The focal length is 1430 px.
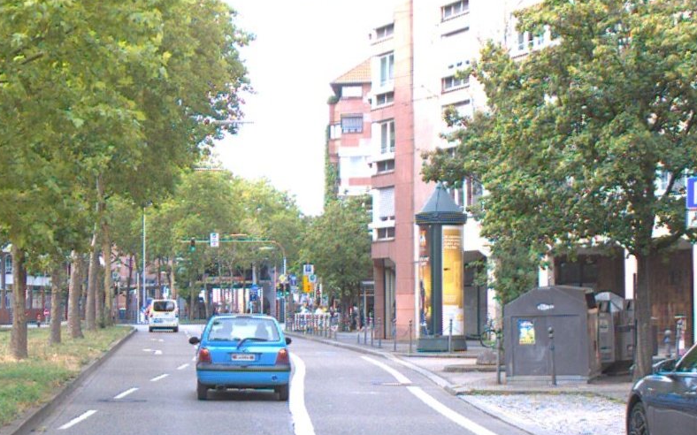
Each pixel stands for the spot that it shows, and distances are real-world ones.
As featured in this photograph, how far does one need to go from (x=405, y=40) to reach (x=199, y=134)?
12.0m

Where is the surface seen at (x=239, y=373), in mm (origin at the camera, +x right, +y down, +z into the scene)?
(-1765, 2396, 22937)

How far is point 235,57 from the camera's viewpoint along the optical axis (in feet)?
173

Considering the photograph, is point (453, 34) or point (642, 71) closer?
point (642, 71)

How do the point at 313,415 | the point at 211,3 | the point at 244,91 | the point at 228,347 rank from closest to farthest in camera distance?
the point at 313,415
the point at 228,347
the point at 211,3
the point at 244,91

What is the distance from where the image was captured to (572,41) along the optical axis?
27.9m

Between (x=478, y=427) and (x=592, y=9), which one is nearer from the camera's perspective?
(x=478, y=427)

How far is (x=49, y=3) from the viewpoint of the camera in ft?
68.1

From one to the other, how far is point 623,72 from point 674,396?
13318 mm

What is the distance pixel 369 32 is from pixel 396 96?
3.87 metres

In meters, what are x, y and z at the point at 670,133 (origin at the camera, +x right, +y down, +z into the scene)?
(6.20, -1.53, 28.54)

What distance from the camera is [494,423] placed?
64.6 feet

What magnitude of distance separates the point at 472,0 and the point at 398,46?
5.25m

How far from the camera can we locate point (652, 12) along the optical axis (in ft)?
86.1

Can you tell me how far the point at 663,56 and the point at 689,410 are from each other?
14.3 meters

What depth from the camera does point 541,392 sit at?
1023 inches

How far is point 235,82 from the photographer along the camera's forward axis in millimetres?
54963

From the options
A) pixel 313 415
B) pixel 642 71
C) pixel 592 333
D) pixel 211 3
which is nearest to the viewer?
pixel 313 415

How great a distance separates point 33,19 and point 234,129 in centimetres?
3550

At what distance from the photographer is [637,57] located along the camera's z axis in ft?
82.8

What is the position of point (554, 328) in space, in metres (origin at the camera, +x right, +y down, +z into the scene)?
(3.82, 1.98, 27.07)

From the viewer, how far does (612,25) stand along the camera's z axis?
27.4 m
